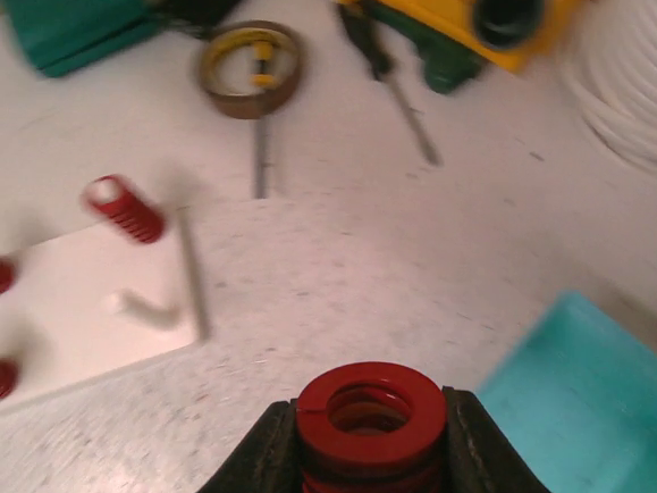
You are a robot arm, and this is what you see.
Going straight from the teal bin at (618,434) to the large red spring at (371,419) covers 24.5 centimeters.
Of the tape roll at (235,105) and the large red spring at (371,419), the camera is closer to the large red spring.
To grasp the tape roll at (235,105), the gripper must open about 9.5 centimeters.
